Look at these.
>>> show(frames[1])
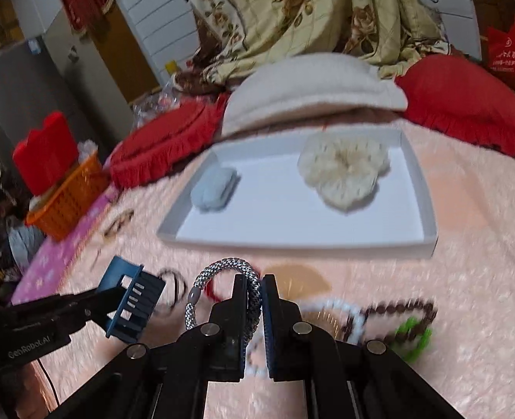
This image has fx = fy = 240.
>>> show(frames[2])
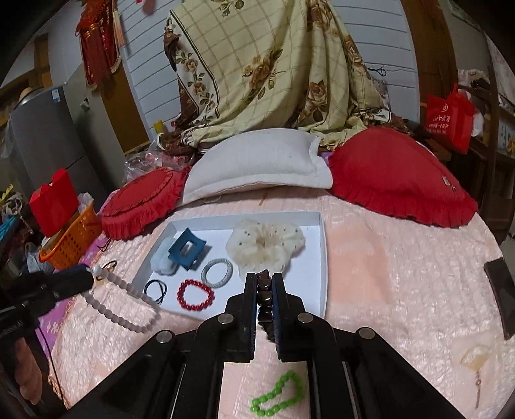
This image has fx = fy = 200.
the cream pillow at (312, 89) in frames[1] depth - 39.4 cm
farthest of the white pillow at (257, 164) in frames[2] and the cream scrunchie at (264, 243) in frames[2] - the white pillow
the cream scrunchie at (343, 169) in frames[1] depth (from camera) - 27.6 cm
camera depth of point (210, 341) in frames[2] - 6.5 cm
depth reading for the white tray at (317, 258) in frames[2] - 30.9 cm
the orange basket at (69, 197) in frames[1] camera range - 52.3 cm
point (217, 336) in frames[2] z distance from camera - 6.8 cm
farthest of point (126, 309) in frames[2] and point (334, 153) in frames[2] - point (334, 153) in frames[2]
